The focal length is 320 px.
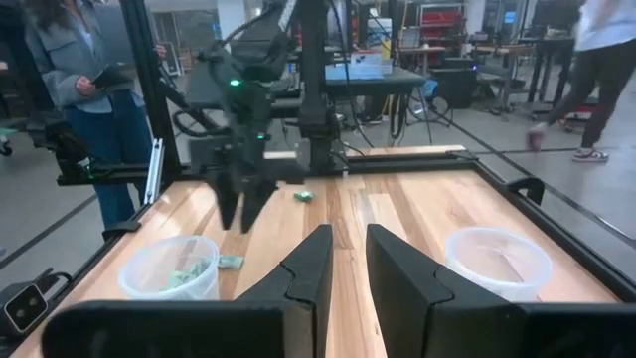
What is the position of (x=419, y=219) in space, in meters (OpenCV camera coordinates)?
(0.186, 0.070, 0.595)

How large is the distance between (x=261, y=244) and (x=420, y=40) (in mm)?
4105

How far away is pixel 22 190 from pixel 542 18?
586.5 cm

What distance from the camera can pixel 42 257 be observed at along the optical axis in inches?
79.12

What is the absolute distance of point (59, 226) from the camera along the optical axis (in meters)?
2.332

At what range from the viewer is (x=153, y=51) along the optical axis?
67.5 centimetres

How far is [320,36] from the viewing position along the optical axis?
0.640m

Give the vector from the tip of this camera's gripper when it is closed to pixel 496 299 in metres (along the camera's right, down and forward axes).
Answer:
(0.023, 0.004, -0.049)

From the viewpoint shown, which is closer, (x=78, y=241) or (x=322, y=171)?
(x=322, y=171)

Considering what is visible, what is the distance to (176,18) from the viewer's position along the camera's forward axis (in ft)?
11.147

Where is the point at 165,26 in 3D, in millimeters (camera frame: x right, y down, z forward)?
(-1646, -1659, 3427)

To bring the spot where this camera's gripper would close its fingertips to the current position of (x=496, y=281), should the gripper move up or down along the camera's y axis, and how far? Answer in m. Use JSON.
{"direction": "down", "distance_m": 0.085}

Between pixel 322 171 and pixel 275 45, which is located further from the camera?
pixel 322 171

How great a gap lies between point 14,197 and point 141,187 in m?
2.952

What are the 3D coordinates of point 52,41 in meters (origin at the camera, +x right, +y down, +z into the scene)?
(-0.972, -0.510, 1.163)

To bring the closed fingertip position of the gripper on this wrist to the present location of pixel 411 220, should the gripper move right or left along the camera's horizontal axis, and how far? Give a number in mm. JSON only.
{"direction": "right", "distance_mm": 161}

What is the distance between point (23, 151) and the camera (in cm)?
387.9

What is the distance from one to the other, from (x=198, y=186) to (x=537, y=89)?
4957mm

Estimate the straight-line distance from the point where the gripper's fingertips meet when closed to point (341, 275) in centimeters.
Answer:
37.5

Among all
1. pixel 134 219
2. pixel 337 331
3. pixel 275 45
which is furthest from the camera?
pixel 134 219

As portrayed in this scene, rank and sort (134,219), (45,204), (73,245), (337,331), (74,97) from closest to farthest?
(337,331) → (134,219) → (74,97) → (73,245) → (45,204)

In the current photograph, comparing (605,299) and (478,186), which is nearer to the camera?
(605,299)

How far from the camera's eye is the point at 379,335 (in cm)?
37.2

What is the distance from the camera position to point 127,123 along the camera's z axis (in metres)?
1.375

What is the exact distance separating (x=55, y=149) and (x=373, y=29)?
1381mm

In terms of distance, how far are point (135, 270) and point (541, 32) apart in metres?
5.030

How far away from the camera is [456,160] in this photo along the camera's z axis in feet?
2.689
